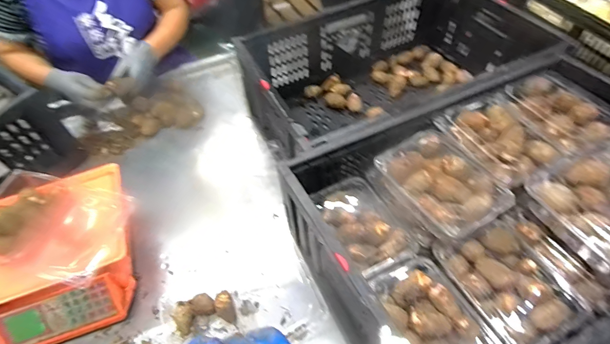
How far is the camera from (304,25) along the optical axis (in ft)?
2.738

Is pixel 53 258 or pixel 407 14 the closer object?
pixel 53 258

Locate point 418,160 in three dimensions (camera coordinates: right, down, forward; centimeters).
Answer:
(18.2, -1.9, 58.6)

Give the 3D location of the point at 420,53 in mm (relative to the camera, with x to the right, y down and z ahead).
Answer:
(317, -327, 1007)

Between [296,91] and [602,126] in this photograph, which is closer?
[602,126]

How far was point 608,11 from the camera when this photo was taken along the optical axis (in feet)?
2.942

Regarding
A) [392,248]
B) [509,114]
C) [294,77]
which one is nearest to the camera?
[392,248]

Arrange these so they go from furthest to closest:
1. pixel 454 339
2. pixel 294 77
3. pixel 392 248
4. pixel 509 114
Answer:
1. pixel 294 77
2. pixel 509 114
3. pixel 392 248
4. pixel 454 339

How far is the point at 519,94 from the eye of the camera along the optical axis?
2.107 ft

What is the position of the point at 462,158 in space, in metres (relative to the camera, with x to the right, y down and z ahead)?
(0.244, -0.021, 0.568)

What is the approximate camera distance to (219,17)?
2502 millimetres

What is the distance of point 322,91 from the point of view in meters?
0.940

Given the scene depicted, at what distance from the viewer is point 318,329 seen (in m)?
0.612

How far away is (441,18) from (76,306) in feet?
3.389

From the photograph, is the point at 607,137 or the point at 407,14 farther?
the point at 407,14

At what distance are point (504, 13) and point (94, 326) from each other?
1.067m

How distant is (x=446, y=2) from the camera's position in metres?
0.906

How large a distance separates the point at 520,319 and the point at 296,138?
16.06 inches

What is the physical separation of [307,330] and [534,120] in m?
0.521

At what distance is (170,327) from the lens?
60.9 cm

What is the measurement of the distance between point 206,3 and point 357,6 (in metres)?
1.971

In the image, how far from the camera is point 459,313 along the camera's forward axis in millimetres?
486

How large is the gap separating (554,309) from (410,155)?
0.916 ft
